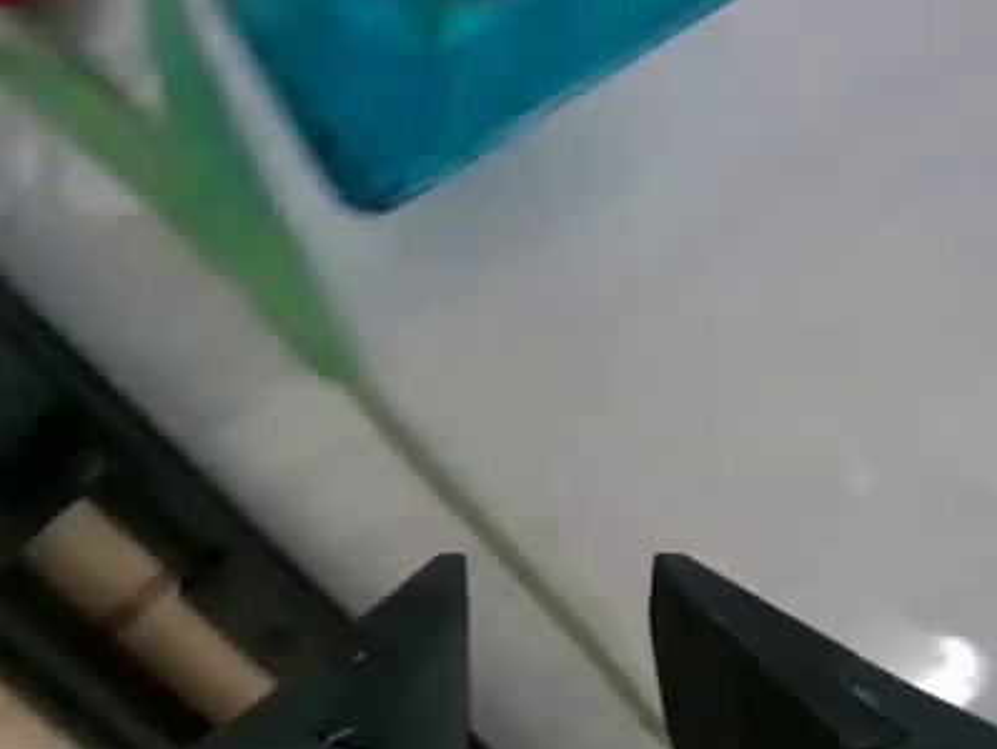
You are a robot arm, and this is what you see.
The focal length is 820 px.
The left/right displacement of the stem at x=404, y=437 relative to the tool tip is 32 mm to the left.
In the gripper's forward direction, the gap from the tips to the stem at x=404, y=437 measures 108 mm.
